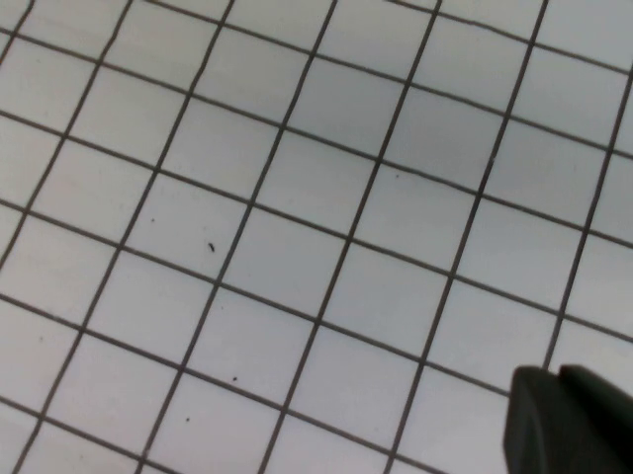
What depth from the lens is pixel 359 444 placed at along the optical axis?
34.4 centimetres

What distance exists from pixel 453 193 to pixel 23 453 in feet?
0.987

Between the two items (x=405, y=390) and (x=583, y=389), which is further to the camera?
(x=405, y=390)

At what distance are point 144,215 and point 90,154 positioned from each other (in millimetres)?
53

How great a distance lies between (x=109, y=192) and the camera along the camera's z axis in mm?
371

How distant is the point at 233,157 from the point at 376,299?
0.125m

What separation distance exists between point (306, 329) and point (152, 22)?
22.2 centimetres

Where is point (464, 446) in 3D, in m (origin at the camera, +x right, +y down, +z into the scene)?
(0.089, 0.116, 0.342)

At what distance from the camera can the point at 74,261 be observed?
1.197 feet

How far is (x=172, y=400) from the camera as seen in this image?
0.352 metres

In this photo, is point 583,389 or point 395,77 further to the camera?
point 395,77

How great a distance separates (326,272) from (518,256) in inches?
4.52

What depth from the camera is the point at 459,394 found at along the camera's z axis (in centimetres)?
34.6

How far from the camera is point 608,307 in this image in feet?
1.152

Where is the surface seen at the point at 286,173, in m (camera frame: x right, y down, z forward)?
(-0.014, -0.044, 0.370)

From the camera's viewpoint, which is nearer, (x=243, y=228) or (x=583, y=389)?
(x=583, y=389)

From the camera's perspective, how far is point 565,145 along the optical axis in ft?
1.212

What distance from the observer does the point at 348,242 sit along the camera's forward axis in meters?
0.361

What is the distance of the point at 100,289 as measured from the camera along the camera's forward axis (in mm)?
362

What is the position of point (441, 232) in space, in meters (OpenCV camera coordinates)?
(0.081, -0.007, 0.361)

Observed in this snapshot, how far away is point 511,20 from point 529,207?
12.4 cm
